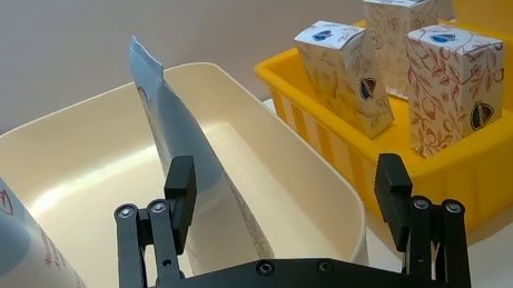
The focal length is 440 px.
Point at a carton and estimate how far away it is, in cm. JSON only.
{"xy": [456, 65], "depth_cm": 28.2}
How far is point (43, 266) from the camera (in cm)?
20.4
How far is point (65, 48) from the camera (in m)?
0.43
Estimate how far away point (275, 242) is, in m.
0.32
